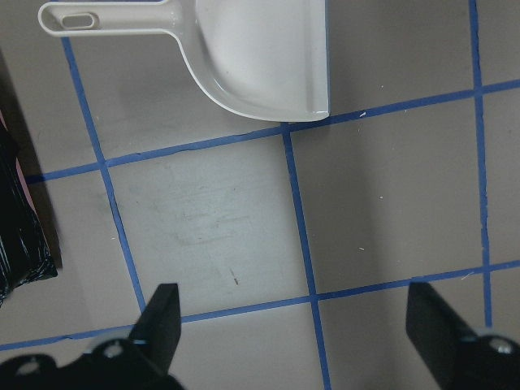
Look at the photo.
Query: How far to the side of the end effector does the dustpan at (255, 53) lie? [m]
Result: 0.032m to the left.
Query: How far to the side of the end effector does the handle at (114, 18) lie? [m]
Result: 0.170m to the left.
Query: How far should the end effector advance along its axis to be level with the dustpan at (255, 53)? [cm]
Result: ~32.5cm.
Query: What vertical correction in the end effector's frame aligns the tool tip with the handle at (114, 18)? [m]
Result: 0.166m up.
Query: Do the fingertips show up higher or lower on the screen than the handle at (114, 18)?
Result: Lower.
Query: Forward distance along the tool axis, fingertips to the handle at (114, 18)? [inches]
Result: ~10.2in.
